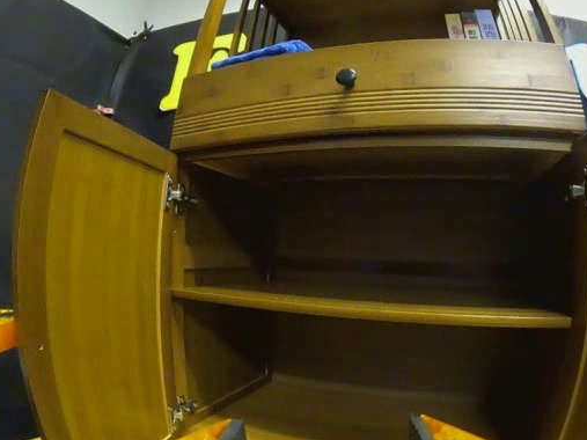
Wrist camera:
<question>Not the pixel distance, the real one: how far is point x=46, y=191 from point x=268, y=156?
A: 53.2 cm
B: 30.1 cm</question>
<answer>B: 30.1 cm</answer>
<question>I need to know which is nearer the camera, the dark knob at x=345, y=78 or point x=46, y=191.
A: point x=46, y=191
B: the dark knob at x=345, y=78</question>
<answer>A: point x=46, y=191</answer>
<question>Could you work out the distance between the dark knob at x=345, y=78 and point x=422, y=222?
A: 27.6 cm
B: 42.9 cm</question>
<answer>B: 42.9 cm</answer>
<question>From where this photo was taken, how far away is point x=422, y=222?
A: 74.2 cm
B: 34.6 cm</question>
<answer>A: 74.2 cm</answer>
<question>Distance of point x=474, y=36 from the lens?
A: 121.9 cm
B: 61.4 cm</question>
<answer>B: 61.4 cm</answer>
